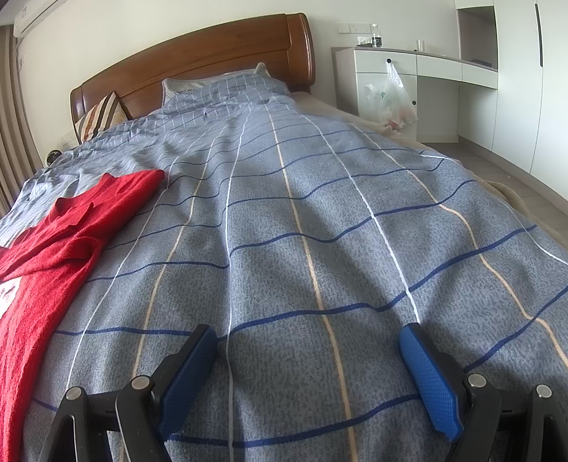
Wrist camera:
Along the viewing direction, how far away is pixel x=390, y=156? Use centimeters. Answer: Its depth is about 21 cm.
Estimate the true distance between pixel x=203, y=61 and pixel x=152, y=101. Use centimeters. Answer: About 42 cm apart.
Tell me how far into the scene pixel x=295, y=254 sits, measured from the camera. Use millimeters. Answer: Roughly 134 mm from the viewpoint.
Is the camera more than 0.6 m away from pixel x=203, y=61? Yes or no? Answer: yes
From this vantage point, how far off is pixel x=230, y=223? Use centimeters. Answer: That's 17 cm.
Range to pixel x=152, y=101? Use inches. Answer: Close to 57 in.
